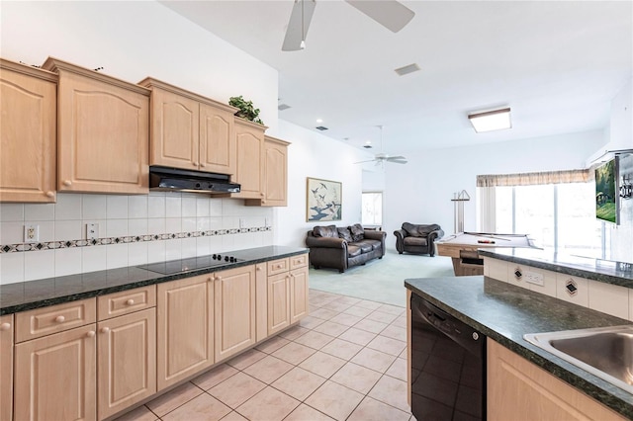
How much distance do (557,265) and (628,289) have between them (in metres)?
0.29

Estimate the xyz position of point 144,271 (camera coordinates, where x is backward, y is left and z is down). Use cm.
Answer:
(-215, 128, 45)

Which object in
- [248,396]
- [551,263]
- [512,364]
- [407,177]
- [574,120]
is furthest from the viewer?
[407,177]

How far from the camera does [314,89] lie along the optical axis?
4.24 m

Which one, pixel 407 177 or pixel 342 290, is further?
pixel 407 177

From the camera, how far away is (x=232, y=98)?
295 centimetres

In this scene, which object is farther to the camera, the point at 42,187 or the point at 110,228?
the point at 110,228

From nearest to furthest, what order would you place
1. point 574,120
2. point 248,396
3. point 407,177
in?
point 248,396
point 574,120
point 407,177

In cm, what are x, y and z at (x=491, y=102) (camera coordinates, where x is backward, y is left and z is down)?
(-468, -283, -176)

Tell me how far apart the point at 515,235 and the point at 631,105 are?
9.56ft

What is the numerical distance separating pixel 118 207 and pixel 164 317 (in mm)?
939

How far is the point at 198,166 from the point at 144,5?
1421 mm

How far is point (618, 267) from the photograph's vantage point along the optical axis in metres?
1.41

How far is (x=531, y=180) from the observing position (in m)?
7.09

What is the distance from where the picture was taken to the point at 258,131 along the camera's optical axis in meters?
3.07

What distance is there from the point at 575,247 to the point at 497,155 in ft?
9.06

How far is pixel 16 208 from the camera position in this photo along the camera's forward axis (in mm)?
1783

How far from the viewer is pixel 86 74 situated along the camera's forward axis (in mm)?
1824

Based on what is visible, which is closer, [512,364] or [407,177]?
[512,364]

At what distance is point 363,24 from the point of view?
2.72m

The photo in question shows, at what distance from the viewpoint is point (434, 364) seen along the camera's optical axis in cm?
148

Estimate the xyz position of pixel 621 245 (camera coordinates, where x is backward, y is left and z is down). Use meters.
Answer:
(-4.37, -4.62, 0.53)

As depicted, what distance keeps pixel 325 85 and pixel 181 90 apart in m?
2.33
